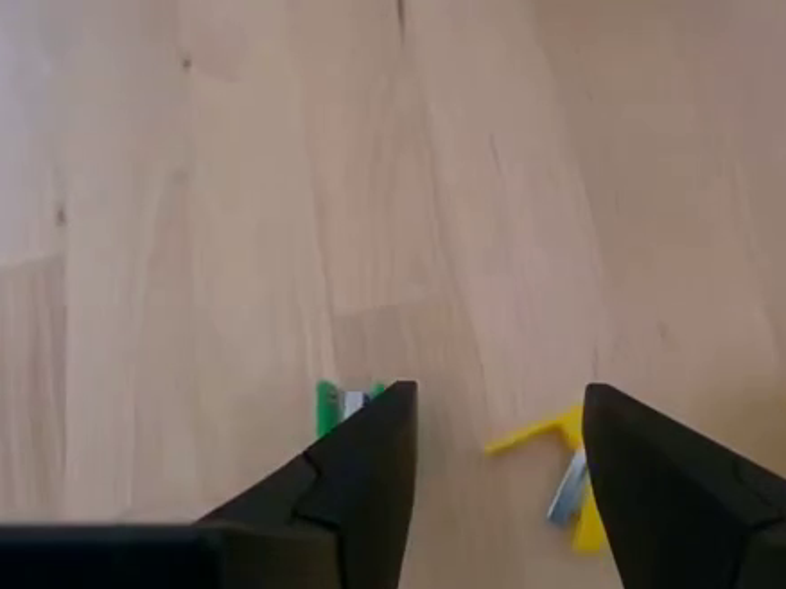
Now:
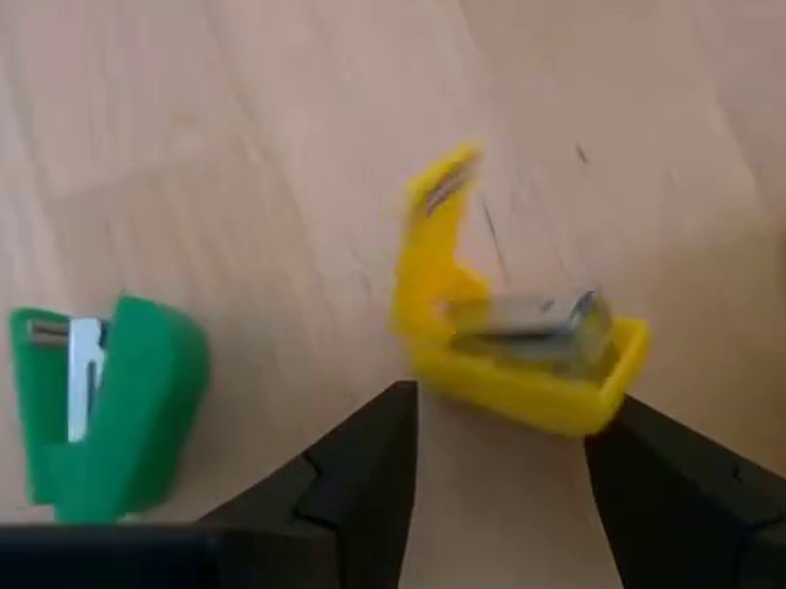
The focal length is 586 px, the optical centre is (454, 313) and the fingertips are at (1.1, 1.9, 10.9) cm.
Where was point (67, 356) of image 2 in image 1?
[340, 411]
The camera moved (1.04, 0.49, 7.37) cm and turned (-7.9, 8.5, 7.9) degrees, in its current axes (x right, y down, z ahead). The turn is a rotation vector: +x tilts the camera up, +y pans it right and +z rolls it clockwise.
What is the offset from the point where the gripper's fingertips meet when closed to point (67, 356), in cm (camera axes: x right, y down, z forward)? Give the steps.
In image 1: (340, 411)
Lens distortion: small
Without the rotation = (340, 411) rotated by (7.9, -8.5, -7.9) degrees = (259, 353)
Disparity in x = 259 - 67 = 192 px
Pixels from centre = 259 - 454 = -195 px
Depth = (focal length · move right - pixels from centre · move ahead) / disparity = (586 · 1.04 - (-195) · 7.37) / 192 = (609.44 - (-1437.15)) / 192 = 2046.59 / 192 = 10.7 cm
Right of the camera = (x - centre x) · depth / focal length = (67 - 454) · 10.7 / 586 = -7.1 cm
Down from the camera = (y - centre y) · depth / focal length = (356 - 313) · 10.7 / 586 = 0.8 cm
Offset = (right, down, depth) - fingertips = (-7.1, 0.8, 10.7) - (1.1, 1.9, 10.9) = (-8.2, -1.1, -0.2) cm
Would the fingertips close on that exact spot? no
